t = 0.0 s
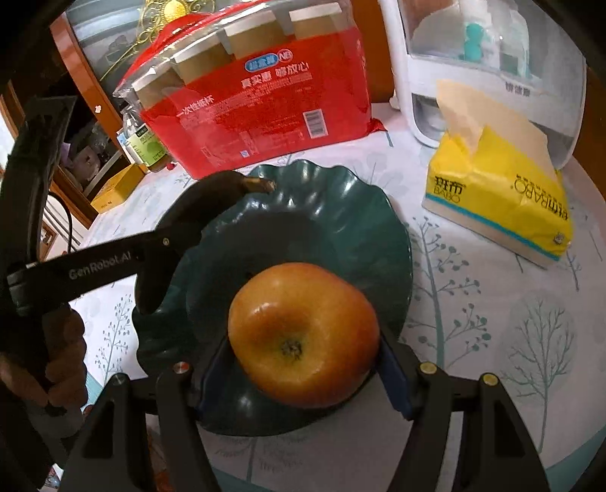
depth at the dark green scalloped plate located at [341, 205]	192 mm
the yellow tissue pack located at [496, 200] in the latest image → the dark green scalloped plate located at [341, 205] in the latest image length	129 mm
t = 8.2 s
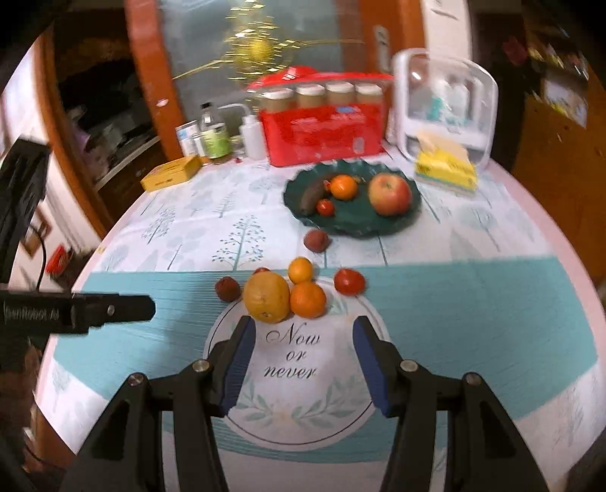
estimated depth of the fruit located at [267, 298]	225 mm
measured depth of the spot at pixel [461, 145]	403 mm
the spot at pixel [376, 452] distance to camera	147 mm
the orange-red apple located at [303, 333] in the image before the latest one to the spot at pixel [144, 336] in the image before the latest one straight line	168 mm
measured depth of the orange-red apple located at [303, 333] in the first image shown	84 mm
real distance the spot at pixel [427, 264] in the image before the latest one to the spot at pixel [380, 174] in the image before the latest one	115 mm
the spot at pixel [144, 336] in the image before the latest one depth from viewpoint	163 mm
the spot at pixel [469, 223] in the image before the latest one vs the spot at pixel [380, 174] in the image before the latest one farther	the spot at pixel [380, 174] in the image before the latest one
